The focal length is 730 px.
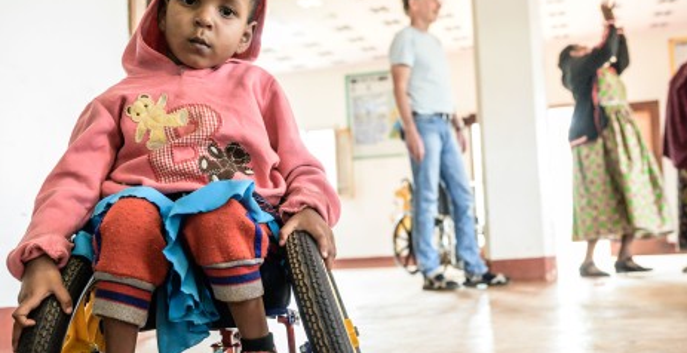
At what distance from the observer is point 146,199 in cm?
92

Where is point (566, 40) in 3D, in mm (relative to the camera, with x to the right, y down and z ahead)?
(3046, -1860, 10173)

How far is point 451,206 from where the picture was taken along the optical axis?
13.1 feet

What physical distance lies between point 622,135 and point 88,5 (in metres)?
3.14

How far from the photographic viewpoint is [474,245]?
3.93 metres

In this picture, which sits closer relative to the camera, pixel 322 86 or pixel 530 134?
pixel 530 134

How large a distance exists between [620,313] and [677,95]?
8.33 feet

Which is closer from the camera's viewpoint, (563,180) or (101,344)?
(101,344)

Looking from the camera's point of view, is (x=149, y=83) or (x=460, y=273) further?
(x=460, y=273)

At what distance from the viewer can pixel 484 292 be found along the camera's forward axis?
11.8 feet

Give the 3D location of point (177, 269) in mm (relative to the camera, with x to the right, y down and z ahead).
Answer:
(-201, 112, 880)

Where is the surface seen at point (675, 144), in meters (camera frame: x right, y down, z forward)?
(2.04, -0.20, 4.58)

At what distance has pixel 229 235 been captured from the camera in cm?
88

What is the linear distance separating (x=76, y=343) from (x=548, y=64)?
10068mm

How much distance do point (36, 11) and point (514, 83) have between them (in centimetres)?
290

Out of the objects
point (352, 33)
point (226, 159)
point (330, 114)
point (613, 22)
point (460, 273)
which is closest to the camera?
point (226, 159)

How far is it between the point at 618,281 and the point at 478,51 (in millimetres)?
1550

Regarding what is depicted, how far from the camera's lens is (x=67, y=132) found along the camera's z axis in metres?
2.42

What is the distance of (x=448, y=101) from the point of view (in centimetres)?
398

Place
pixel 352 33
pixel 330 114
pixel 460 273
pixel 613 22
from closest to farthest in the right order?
pixel 613 22, pixel 460 273, pixel 352 33, pixel 330 114

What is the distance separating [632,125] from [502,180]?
2.76 feet

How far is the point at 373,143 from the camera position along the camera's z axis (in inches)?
432

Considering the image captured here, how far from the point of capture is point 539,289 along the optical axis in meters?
3.59
